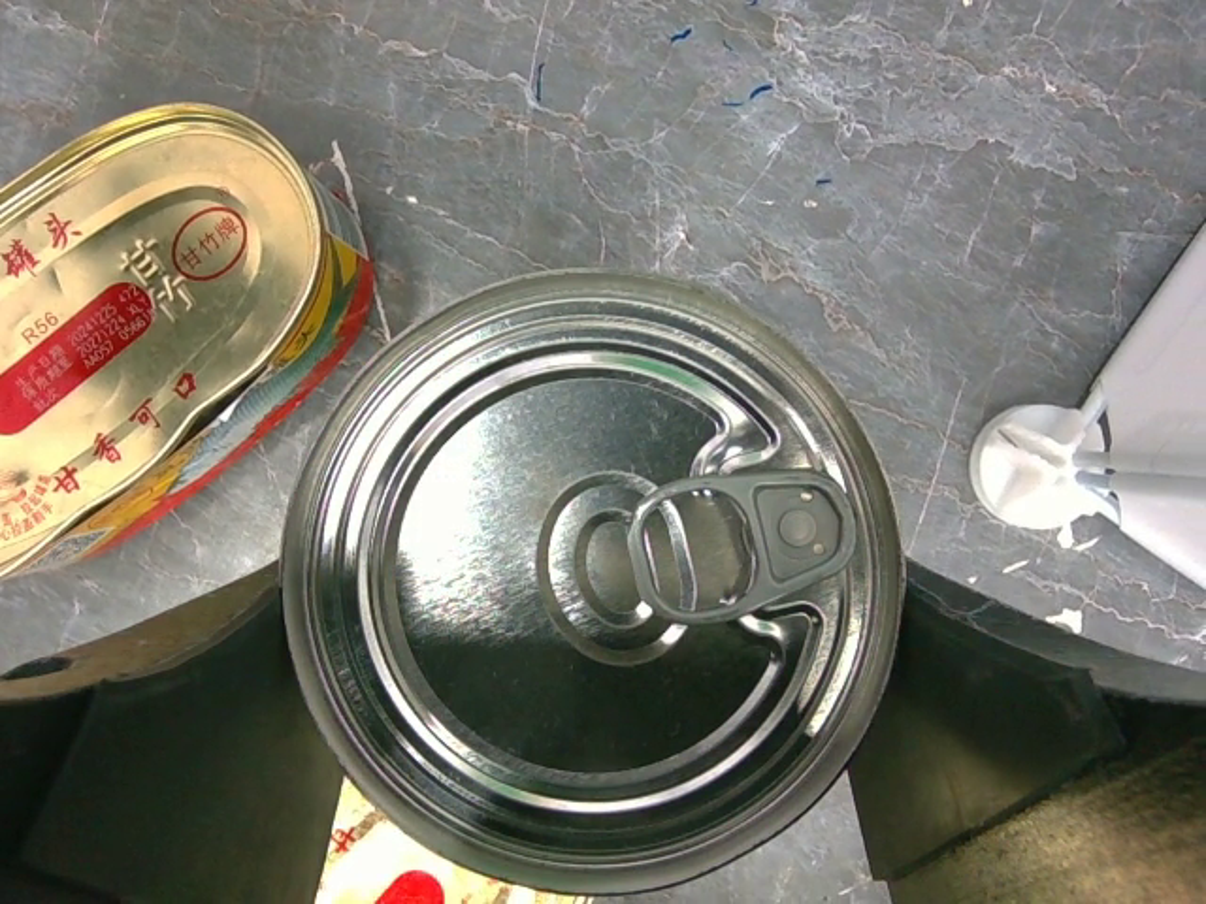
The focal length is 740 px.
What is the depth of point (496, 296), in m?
0.102
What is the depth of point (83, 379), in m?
0.174
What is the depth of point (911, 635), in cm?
9.8
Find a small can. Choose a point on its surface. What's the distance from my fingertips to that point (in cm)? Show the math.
Where the fingertips would meet: pixel (593, 537), depth ≈ 14.9 cm
Small can: pixel (185, 281), depth ≈ 17.3 cm
Ahead = object depth - fingertip depth = 17.3 - 14.9 = 2.4 cm
Right of the fingertips ≈ -9.7 cm
Down from the fingertips ≈ -5.8 cm
Straight-line distance = √(ahead² + right² + down²) = √(2.4² + (-9.7)² + (-5.8)²) = 11.6 cm
